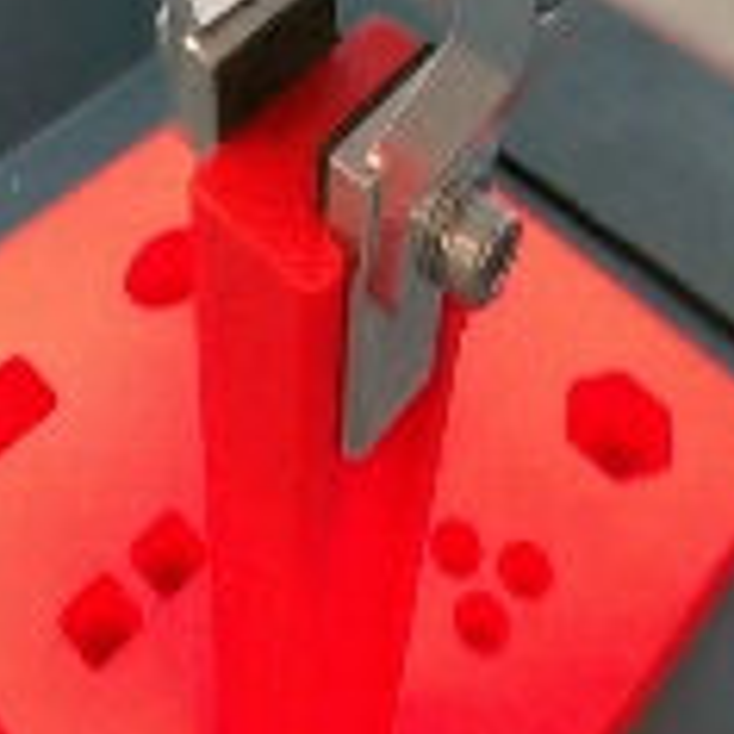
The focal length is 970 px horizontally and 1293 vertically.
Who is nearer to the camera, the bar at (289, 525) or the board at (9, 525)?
the bar
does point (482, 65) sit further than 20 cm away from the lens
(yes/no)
no
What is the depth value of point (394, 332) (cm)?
13.7 cm
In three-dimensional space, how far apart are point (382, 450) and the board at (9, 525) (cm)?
15.0 cm
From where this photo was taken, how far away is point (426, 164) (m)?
0.117 m
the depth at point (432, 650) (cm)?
26.0 cm
